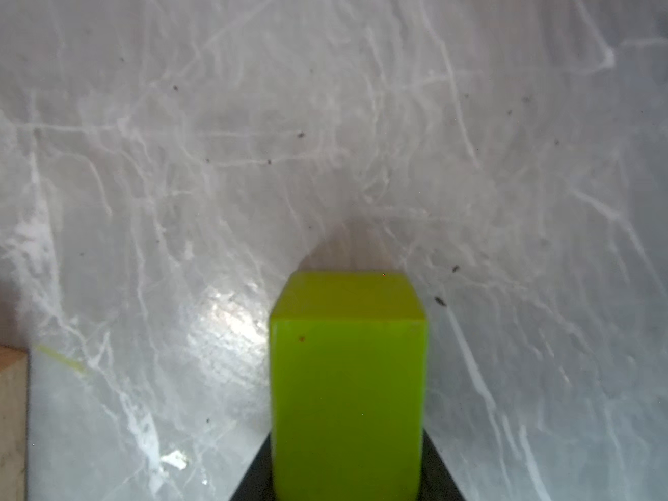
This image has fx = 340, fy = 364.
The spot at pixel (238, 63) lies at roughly 8.3 centimeters from the camera.
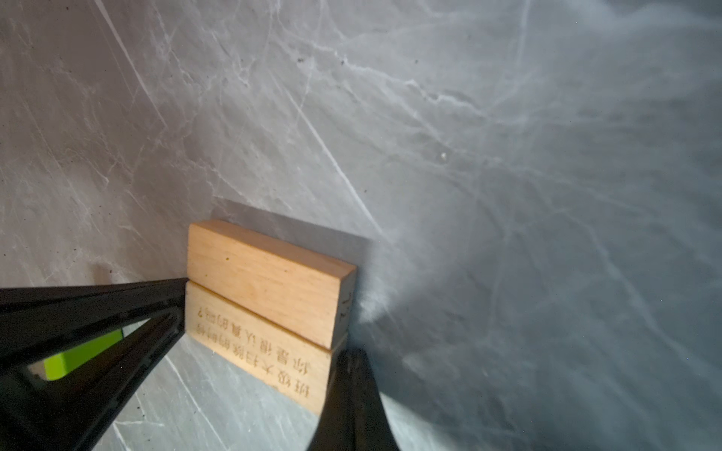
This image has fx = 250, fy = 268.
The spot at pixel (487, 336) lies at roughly 7.9 centimeters from the camera.
